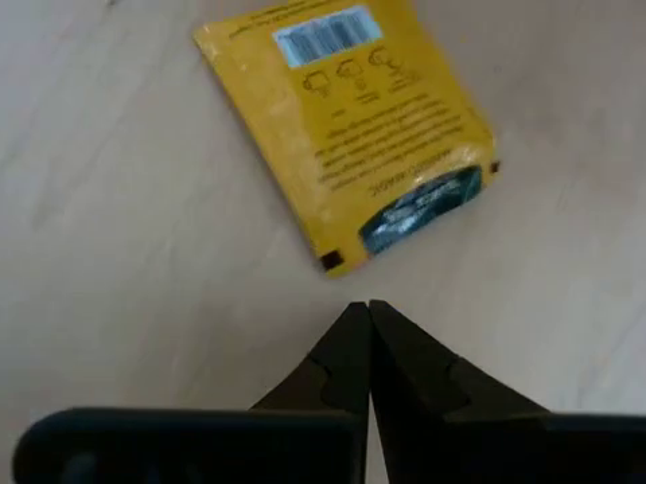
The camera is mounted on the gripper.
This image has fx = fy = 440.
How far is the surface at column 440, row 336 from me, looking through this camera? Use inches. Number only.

4.5

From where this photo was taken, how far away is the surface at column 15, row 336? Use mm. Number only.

89

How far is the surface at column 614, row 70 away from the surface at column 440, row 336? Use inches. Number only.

4.6

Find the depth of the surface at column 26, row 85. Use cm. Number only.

10.0

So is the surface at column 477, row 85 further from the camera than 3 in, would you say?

Yes

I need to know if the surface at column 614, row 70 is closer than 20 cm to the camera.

Yes

